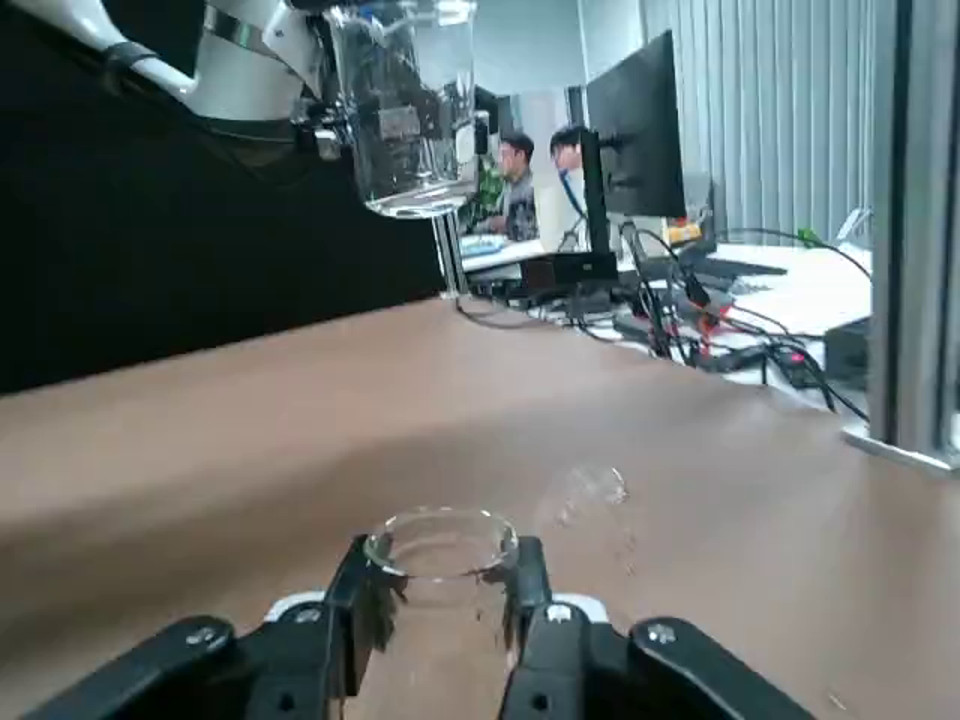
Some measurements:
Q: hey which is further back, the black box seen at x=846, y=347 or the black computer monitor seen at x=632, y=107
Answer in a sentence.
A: Of the black box seen at x=846, y=347 and the black computer monitor seen at x=632, y=107, the one sitting further away is the black computer monitor.
